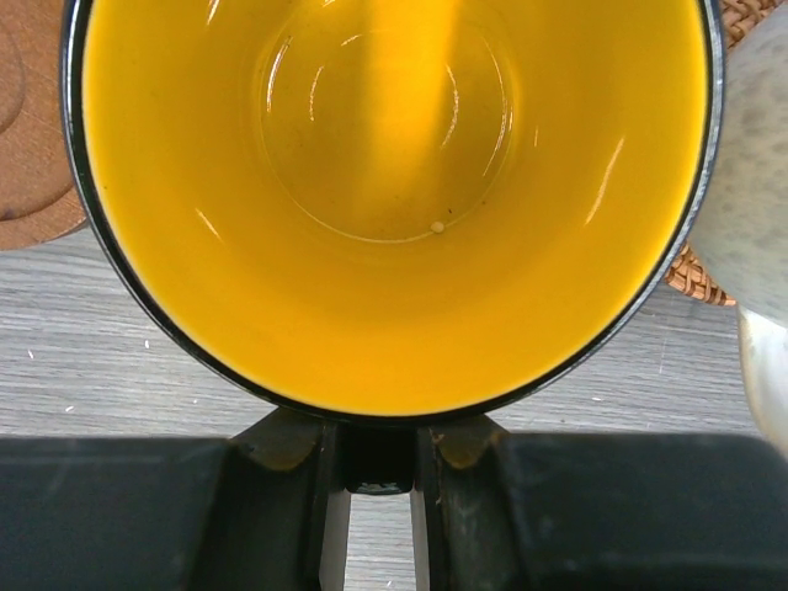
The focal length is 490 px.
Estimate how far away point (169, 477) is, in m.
0.033
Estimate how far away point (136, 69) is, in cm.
7.5
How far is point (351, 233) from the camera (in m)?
0.141
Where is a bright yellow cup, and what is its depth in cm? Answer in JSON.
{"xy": [389, 208], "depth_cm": 14.1}
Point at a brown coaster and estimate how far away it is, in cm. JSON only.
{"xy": [40, 202], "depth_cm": 14.9}
